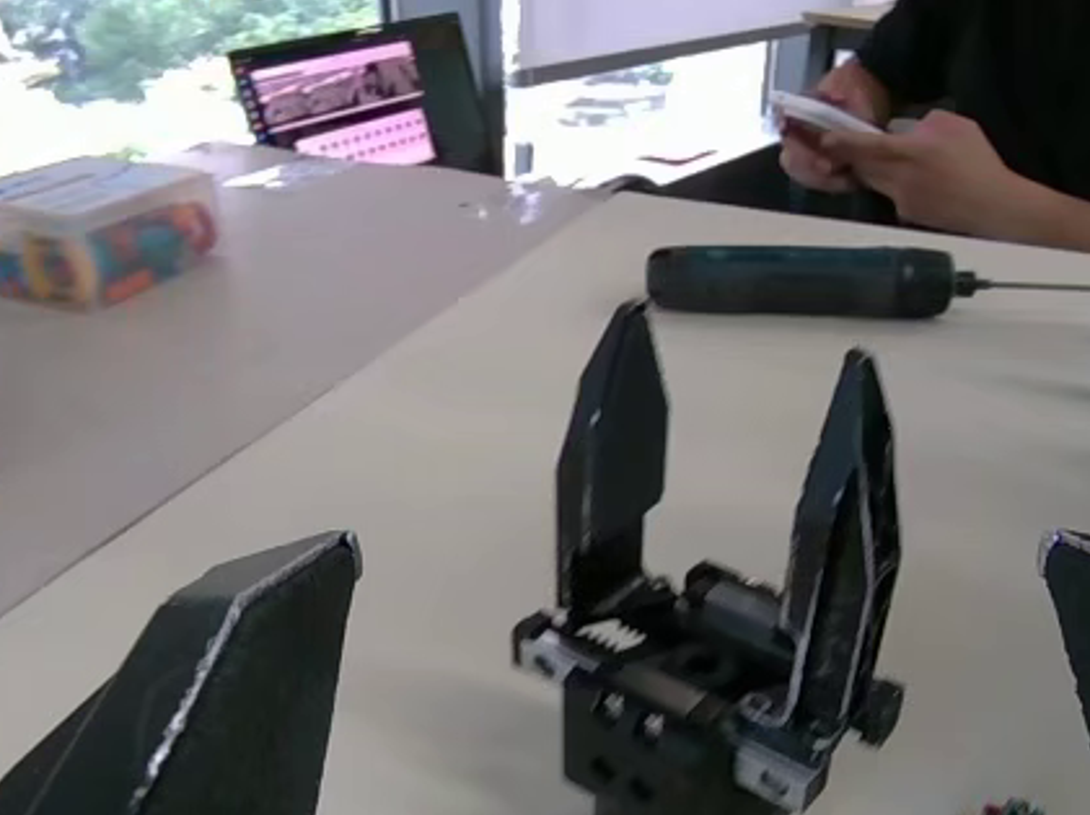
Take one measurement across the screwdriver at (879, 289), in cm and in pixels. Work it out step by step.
Actual size ~ 3.6 cm
Edges: (879, 316), (880, 249)
Apparent size = sqrt((880 - 879)**2 + (316 - 249)**2) = 67 px
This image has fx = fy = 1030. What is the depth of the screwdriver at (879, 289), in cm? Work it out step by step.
Depth = focal length * actual size / apparent size = 1030 * 3.6 / 67 = 55.3 cm
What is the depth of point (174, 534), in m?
0.376
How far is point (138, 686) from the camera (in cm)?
6.9
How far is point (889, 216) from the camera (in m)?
0.899
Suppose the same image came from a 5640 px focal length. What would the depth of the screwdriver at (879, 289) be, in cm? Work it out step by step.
Depth = focal length * actual size / apparent size = 5640 * 3.6 / 67 = 303.0 cm
